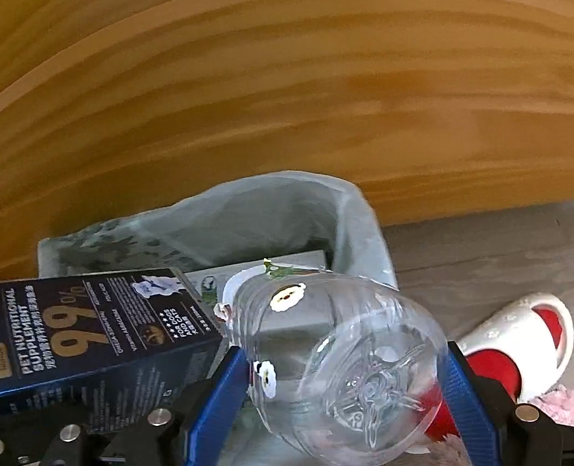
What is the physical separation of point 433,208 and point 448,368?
263 millimetres

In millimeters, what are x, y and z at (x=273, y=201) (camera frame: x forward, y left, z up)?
(266, 11, 25)

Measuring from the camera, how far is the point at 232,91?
0.549ft

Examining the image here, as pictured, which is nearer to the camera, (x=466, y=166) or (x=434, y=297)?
(x=466, y=166)

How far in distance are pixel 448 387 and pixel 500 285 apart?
0.350 m

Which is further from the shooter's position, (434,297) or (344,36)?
(434,297)

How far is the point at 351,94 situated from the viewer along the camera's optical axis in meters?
0.178

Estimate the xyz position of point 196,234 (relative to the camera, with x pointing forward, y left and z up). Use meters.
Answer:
(0.286, 0.079, 0.000)

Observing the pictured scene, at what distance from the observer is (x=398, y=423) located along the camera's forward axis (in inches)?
3.97

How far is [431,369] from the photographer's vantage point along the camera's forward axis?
0.342 feet

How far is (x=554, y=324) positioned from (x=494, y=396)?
37.5 cm

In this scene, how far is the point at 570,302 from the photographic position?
34.3 cm

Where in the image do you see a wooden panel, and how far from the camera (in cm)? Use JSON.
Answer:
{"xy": [292, 65], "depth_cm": 15.5}

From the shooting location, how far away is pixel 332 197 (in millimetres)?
236

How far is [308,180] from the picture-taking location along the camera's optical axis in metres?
0.233

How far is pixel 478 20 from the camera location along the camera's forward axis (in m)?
0.125

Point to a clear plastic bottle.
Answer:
(346, 358)

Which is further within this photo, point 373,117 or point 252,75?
point 373,117

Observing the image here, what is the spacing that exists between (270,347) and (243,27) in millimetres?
133
